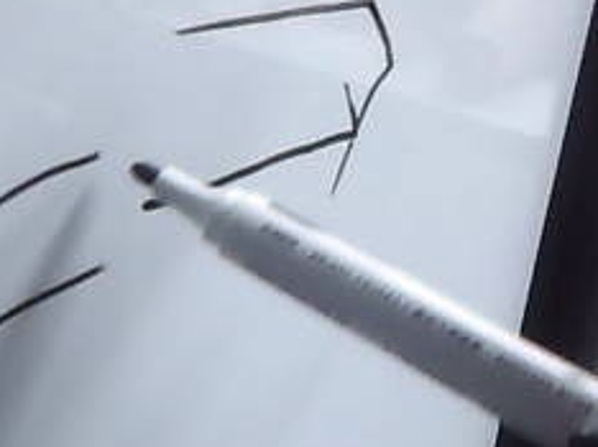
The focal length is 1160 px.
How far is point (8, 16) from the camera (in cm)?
22.0
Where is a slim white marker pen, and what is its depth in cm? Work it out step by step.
Position in the image: (517, 379)
Edge pixels: (382, 347), (417, 281)
Span in the image = √((417 − 382)² + (347 − 281)²) = 75 px
Actual span ≈ 1.4 cm
Depth = focal length × actual span / span in the image = 1160 × 1.4 / 75 = 21.7 cm
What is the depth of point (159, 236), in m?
0.274
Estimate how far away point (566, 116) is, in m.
0.394
